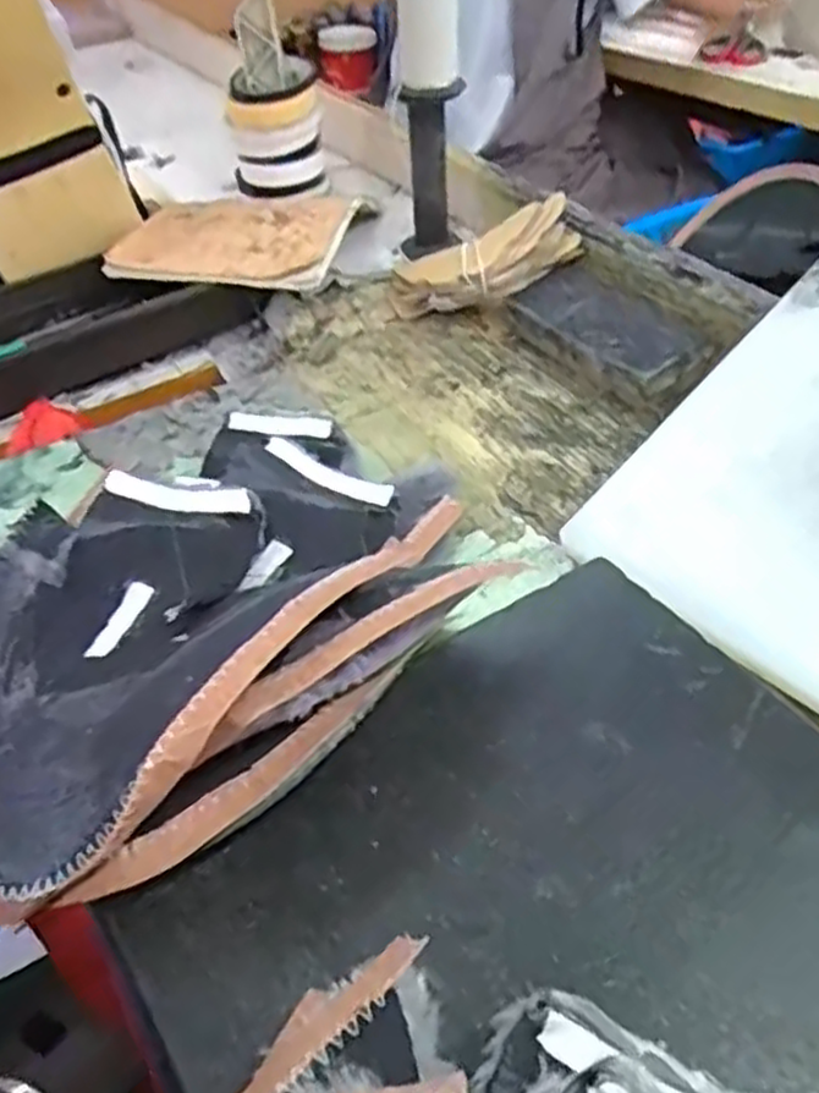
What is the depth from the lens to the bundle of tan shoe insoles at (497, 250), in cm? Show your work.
Edges: (396, 312), (575, 230)
Physical size parallel to the image plane ≈ 16.9 cm
Apparent size = sqrt((575 - 396)^2 + (312 - 230)^2) = 197 px
Focal length ≈ 850 px
Depth = focal length * physical size / apparent size = 850 * 16.9 / 197 = 72.9 cm
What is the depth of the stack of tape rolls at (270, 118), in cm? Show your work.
Edges: (285, 56), (285, 197)
Physical size parallel to the image plane ≈ 14.8 cm
Apparent size = 197 - 56 = 141 px
Depth = focal length * physical size / apparent size = 850 * 14.8 / 141 = 89.2 cm
